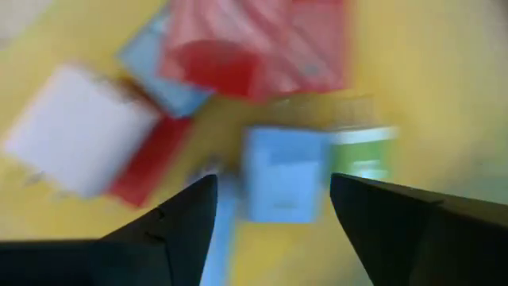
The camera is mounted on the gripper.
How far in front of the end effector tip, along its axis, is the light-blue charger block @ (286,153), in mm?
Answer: Close to 33 millimeters.
